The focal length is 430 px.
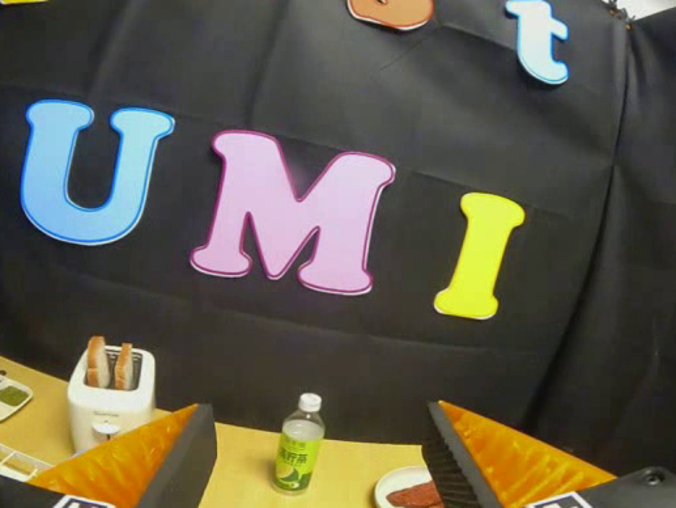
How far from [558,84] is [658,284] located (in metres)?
0.586

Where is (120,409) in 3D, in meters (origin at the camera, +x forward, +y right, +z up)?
(0.481, -0.284, -0.239)

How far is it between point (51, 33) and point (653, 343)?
155.1 centimetres

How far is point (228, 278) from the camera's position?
79.9 centimetres

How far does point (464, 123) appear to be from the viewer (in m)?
0.844

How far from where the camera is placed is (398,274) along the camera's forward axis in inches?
33.68

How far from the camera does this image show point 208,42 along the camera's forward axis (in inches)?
29.37

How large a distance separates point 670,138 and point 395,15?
0.734 metres

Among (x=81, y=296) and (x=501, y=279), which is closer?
(x=81, y=296)

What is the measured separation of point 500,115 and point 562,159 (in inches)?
7.77

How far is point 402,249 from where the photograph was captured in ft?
2.794

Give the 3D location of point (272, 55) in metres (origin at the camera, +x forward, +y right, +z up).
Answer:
(0.771, -0.130, 0.457)

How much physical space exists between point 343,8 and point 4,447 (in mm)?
1131

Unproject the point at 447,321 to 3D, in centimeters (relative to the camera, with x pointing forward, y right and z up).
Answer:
(88.5, 23.4, -16.6)

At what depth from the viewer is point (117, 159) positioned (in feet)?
2.418

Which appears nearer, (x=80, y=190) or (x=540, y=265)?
(x=80, y=190)

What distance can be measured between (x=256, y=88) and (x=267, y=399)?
0.722 metres

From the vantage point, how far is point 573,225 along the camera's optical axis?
0.909 metres

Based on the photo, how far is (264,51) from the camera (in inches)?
30.24

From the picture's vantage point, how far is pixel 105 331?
767mm
